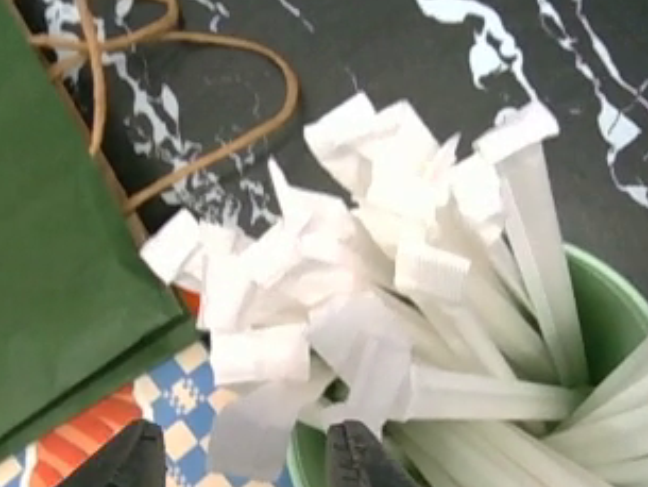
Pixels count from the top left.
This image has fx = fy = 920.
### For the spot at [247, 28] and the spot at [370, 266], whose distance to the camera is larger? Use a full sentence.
In terms of distance to the camera, between the spot at [247, 28] and the spot at [370, 266] the larger belongs to the spot at [247, 28].

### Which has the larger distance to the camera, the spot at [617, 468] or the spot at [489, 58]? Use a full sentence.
Of the two, the spot at [617, 468] and the spot at [489, 58], the farther is the spot at [489, 58].

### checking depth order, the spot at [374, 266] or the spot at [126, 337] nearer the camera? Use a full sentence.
The spot at [374, 266] and the spot at [126, 337] differ in depth, and the closer of them is the spot at [374, 266].

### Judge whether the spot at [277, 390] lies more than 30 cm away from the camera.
nope

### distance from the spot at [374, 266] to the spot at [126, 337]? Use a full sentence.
In the real scene, the spot at [374, 266] and the spot at [126, 337] are separated by 15.9 cm, point to point.

